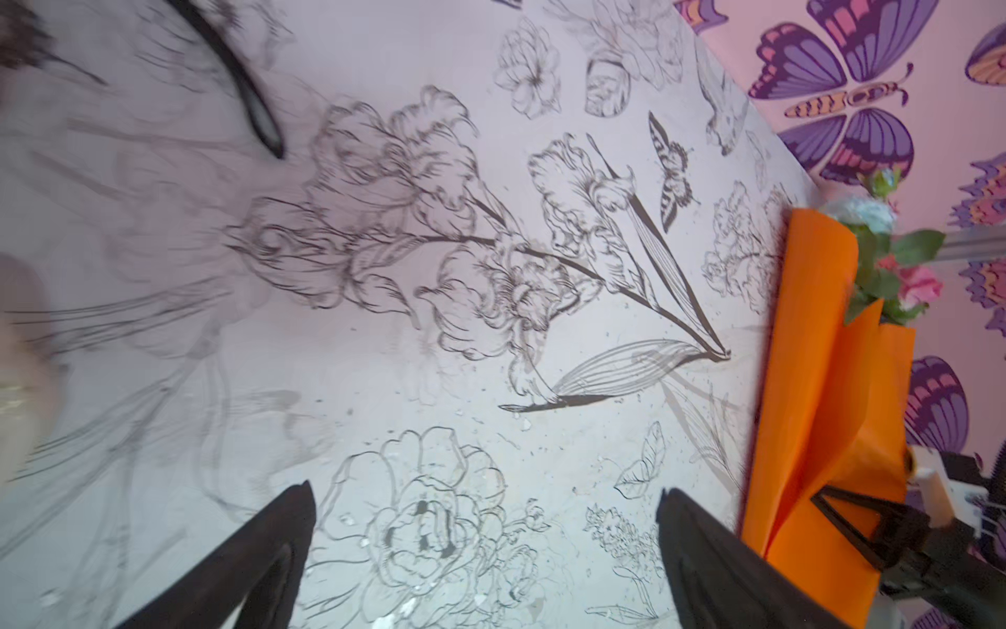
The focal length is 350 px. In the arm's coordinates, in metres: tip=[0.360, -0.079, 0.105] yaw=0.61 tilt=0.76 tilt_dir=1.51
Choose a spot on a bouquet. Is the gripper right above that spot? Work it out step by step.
Bouquet: at (817, 381)
Spot straight below the gripper: (380, 435)
Offset right in the image ≈ 0.419 m
Offset up in the image ≈ 0.007 m
Image right, in the arm's axes = (cos(yaw), sin(yaw)) = (cos(0.61), sin(0.61)) = (0.820, 0.573)
Image up, in the arm's axes = (-sin(yaw), cos(yaw)) = (-0.573, 0.820)
Move = offset right · image right + offset up · image up = 0.419 · (0.820, 0.573) + 0.007 · (-0.573, 0.820) = (0.340, 0.246) m
Target = tip + move = (0.360, -0.079) + (0.340, 0.246) = (0.700, 0.167) m
Distance to move = √(0.340² + 0.246²) = 0.420 m
Lined up (within 0.02 m)? 0.420 ≥ 0.02, so no
